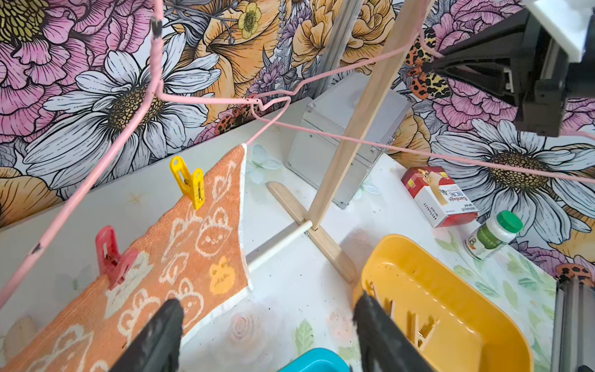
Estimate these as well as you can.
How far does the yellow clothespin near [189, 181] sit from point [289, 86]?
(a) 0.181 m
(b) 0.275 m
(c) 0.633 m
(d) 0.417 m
c

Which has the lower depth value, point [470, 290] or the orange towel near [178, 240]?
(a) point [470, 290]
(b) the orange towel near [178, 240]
b

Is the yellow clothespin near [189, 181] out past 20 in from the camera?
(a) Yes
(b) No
b

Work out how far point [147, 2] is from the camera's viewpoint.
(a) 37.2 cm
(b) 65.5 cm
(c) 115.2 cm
a

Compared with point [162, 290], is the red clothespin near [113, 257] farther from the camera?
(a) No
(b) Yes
a

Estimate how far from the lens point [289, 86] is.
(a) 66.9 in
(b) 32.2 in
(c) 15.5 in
b

